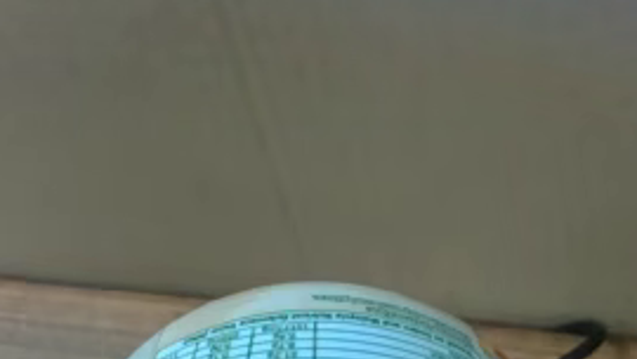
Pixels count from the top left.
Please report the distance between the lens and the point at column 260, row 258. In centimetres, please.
29.8 cm
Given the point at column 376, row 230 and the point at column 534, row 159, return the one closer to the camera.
The point at column 534, row 159
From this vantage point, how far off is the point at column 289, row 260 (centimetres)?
29.5 cm
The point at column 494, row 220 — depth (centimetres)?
24.9 cm
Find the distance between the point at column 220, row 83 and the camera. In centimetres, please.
23.2 cm
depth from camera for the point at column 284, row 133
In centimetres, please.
24.2 cm
